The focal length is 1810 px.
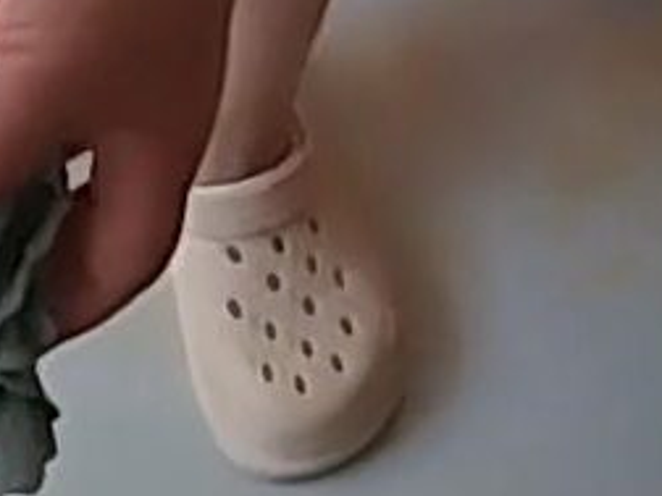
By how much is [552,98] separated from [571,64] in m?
0.024

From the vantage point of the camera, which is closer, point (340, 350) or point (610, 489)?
point (340, 350)

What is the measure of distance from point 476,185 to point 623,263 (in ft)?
0.353

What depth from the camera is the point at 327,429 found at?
0.881 m

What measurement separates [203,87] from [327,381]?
0.460m

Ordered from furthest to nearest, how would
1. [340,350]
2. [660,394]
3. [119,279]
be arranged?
[660,394], [340,350], [119,279]

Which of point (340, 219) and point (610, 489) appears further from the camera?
point (610, 489)

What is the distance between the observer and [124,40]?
1.377 ft

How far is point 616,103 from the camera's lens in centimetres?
108.7

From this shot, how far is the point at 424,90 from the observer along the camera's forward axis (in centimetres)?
114.3

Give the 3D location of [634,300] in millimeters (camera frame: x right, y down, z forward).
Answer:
(177, 31, 1063)

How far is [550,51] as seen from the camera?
43.91 inches

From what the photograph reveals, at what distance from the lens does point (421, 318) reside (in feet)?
3.109

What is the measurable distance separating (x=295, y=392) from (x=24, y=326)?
43.6 centimetres

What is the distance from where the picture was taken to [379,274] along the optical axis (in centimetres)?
92.3

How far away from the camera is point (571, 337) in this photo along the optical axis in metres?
1.073

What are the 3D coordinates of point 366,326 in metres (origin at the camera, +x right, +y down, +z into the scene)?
(0.018, 0.039, 0.902)

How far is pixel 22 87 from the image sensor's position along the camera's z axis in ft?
1.367

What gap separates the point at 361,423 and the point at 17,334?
18.25 inches

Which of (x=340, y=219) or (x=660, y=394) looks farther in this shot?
(x=660, y=394)

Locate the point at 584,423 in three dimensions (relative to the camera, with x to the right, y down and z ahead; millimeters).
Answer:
(148, 102, 1061)

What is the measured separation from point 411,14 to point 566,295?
212 mm

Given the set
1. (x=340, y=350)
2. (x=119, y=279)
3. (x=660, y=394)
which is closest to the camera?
(x=119, y=279)
